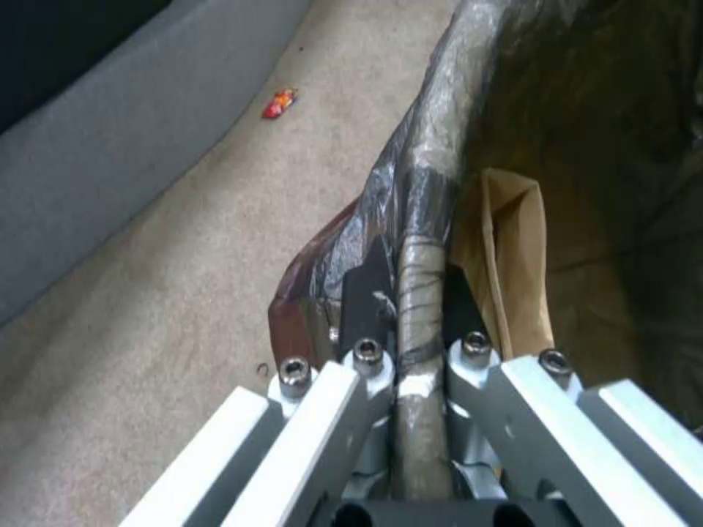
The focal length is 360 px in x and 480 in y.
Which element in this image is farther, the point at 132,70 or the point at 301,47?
the point at 301,47

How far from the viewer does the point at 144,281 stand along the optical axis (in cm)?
51.6

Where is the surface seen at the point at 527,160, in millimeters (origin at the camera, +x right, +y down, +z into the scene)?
(109, -49, 219)

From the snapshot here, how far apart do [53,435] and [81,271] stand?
189 mm

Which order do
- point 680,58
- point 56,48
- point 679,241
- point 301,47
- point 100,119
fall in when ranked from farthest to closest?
1. point 301,47
2. point 100,119
3. point 56,48
4. point 679,241
5. point 680,58

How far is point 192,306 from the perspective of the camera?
1.627 feet

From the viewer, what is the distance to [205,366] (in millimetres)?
453

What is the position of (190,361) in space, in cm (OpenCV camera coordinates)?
(-20.6, 9.2, 45.7)

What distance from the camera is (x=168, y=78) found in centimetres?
52.6

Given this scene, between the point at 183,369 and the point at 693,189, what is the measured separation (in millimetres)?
494

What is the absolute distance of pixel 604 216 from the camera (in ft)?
0.761

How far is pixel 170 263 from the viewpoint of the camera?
53.2 centimetres

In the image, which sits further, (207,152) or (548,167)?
(207,152)

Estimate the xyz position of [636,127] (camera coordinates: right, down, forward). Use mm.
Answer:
(157, -57, 194)

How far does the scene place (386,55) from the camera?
2.698ft

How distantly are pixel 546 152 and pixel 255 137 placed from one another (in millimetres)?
568

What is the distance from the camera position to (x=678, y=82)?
0.558 ft

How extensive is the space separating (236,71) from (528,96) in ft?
1.985

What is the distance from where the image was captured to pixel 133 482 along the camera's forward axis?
386 mm

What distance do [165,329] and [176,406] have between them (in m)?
0.090

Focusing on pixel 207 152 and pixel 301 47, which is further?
pixel 301 47

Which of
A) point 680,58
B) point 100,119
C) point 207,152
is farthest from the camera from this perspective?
point 207,152
